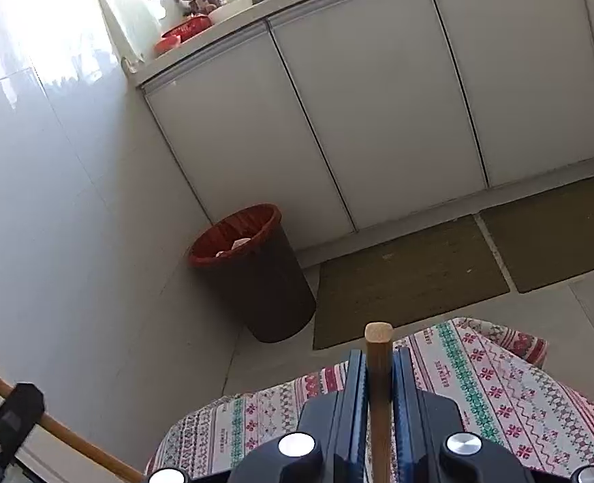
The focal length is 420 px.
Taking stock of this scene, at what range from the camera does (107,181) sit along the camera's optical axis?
870mm

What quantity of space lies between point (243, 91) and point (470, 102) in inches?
22.98

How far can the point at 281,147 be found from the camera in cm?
110.6

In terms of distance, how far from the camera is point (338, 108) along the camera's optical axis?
1.031 m

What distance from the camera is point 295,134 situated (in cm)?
108.4

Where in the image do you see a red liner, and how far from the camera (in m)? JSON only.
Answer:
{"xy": [268, 226], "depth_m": 0.976}

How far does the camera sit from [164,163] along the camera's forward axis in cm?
110.7

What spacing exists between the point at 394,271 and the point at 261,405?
26.27 inches

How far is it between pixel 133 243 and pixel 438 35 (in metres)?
0.860

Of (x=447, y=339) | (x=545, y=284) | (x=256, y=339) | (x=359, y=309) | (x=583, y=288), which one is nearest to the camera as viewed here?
(x=447, y=339)

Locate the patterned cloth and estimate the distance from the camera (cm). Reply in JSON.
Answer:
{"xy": [495, 411], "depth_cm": 38.3}

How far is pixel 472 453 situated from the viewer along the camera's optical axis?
6.5 cm

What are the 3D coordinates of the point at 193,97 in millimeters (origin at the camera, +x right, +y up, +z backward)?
(-290, 382, -1062)

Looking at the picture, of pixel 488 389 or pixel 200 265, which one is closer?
pixel 488 389

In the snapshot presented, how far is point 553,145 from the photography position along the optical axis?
0.985 meters

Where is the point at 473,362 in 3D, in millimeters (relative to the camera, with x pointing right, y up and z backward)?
(204, -143, -447)

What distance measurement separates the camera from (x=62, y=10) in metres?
0.786

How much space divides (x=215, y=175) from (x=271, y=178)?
0.163 meters

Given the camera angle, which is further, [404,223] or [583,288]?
[404,223]
